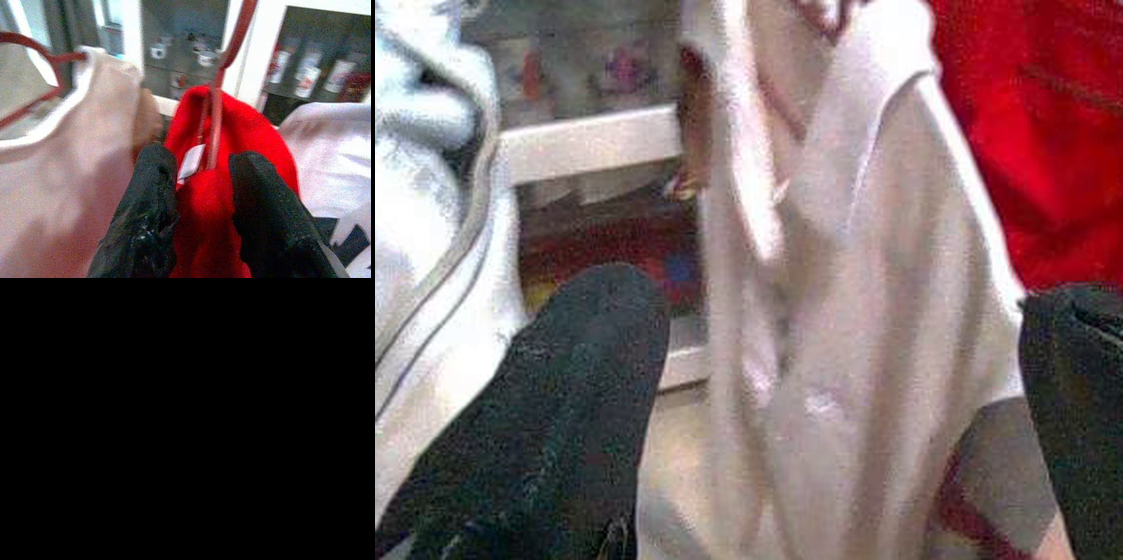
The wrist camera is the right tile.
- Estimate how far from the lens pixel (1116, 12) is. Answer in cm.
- 34.9 centimeters.
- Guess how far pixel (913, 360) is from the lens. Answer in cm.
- 27.7 centimeters.
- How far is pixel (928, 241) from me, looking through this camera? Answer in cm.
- 25.5 centimeters.
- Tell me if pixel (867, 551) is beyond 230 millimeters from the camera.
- Yes.
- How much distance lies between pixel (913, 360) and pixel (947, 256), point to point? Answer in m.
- 0.048 meters.
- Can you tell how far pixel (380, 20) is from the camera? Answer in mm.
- 237 millimeters.
